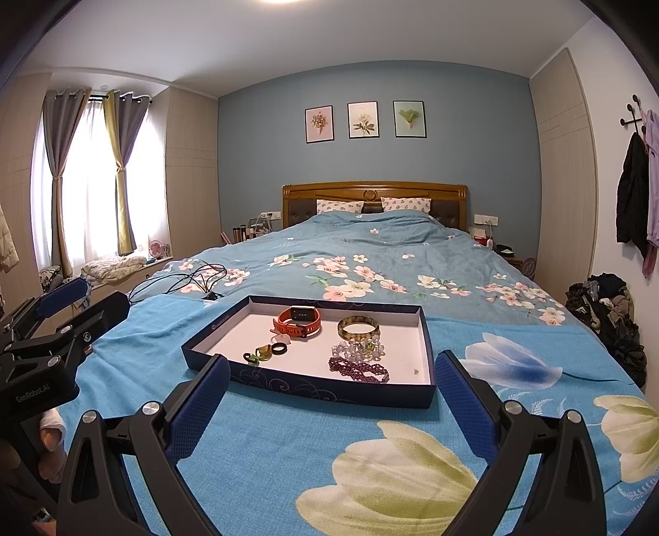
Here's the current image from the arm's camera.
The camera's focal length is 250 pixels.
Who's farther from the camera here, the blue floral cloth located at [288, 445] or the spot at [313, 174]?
The spot at [313, 174]
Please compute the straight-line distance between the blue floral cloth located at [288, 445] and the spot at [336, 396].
Approx. 0.071 m
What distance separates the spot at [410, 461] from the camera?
Approx. 0.161 m
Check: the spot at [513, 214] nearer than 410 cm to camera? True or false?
True
